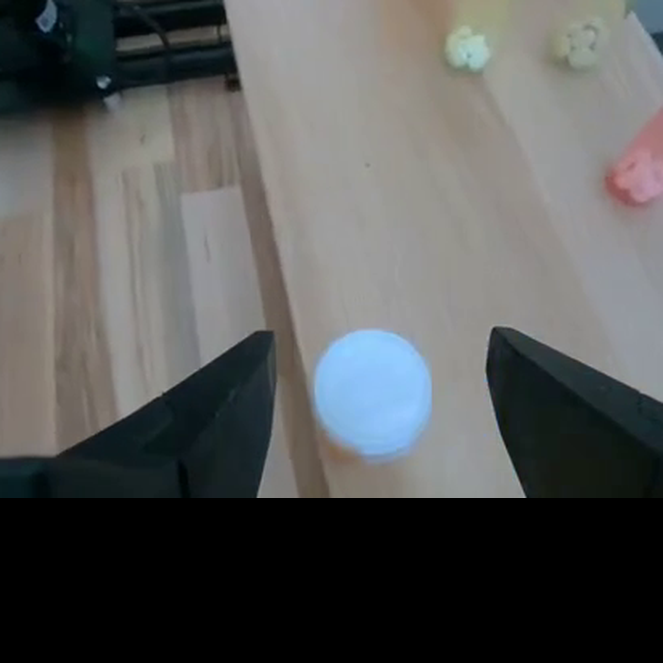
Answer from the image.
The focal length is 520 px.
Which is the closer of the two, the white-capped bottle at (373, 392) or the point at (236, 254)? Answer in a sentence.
From the camera's viewpoint, the closer of the white-capped bottle at (373, 392) and the point at (236, 254) is the white-capped bottle at (373, 392).

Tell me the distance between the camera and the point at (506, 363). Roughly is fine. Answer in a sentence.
The depth of the point at (506, 363) is 9 cm.

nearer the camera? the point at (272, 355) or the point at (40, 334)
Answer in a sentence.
Comparing the point at (272, 355) with the point at (40, 334), the nearer to the camera is the point at (272, 355).

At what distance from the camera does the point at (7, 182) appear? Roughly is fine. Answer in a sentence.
The distance from the camera to the point at (7, 182) comes out to 37 cm.

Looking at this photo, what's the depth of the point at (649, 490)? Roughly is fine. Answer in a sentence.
From the lens, the point at (649, 490) is about 6 cm away.

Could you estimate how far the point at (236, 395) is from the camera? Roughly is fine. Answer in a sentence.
The point at (236, 395) is at a depth of 8 cm.

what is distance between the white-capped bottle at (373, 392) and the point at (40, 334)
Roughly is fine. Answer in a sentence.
The Euclidean distance from the white-capped bottle at (373, 392) to the point at (40, 334) measures 29 cm.

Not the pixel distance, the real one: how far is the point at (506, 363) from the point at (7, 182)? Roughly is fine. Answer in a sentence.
The real-world distance between the point at (506, 363) and the point at (7, 182) is approximately 39 cm.

